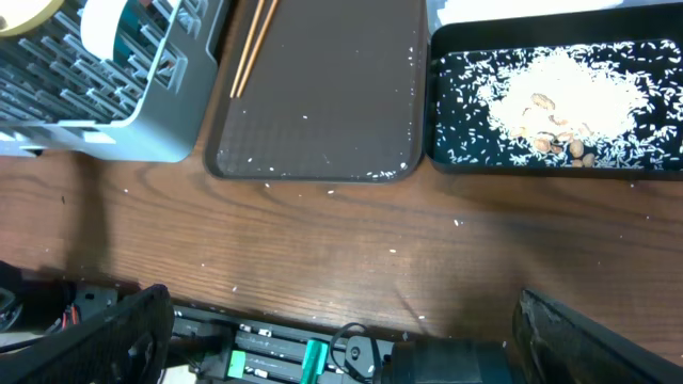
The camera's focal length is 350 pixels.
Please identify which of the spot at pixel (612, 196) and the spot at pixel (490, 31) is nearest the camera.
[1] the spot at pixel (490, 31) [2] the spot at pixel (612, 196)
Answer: 2
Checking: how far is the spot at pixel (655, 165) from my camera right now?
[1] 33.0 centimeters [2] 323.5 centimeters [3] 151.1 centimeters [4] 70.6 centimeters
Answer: 1
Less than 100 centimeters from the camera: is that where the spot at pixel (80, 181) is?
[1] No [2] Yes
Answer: 2
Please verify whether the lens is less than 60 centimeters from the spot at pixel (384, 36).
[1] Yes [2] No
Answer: 1
